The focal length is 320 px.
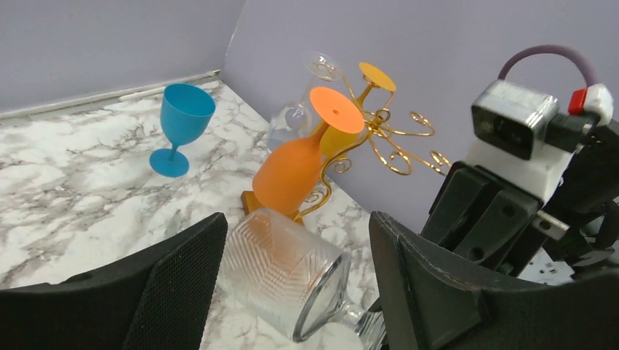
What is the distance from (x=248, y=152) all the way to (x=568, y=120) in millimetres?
664

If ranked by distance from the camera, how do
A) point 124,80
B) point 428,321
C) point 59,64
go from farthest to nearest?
point 124,80 > point 59,64 > point 428,321

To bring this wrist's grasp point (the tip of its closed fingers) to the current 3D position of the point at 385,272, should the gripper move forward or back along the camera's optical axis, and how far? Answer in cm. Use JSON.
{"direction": "back", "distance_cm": 3.2}

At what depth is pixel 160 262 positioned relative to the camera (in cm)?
8.5

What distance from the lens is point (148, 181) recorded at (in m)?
0.580

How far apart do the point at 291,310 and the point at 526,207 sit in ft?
0.508

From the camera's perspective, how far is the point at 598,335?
0.035 meters

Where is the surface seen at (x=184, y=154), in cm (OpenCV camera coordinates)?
(-27.0, -5.2, 66.4)

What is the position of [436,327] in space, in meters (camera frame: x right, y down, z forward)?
(0.028, 0.033, 0.071)

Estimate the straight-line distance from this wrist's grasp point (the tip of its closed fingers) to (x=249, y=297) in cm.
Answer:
8.4

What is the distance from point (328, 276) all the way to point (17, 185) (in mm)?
527

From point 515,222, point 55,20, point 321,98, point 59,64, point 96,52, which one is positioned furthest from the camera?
point 96,52

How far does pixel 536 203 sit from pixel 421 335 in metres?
0.162

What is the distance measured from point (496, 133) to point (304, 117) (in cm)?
36.1

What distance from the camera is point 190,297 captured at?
4.00 inches

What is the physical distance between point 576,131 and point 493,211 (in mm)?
63

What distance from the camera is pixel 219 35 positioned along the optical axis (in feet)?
2.787

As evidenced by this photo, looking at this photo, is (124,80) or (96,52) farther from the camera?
(124,80)

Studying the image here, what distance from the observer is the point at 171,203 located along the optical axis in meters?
0.574

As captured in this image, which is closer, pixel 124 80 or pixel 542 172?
pixel 542 172

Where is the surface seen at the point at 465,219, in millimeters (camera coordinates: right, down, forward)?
(104, 28, 214)

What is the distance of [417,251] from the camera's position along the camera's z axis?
9.4 centimetres

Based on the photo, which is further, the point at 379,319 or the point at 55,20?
the point at 55,20

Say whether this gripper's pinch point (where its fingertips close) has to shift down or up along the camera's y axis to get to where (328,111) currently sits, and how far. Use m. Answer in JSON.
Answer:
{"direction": "up", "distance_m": 0.095}

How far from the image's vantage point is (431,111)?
72.2 centimetres

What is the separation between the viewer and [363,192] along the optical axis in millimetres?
886

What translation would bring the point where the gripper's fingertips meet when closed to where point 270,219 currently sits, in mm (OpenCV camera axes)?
(-22, 9, 71)
